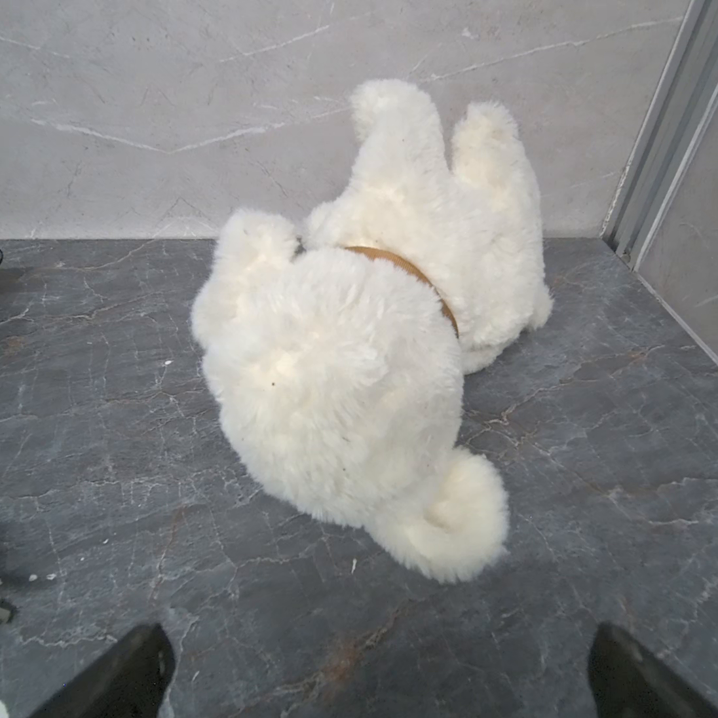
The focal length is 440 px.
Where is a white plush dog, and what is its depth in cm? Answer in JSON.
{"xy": [344, 339], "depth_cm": 15.3}
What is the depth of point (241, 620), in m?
0.18
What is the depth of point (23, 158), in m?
0.36
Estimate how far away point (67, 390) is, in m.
0.26
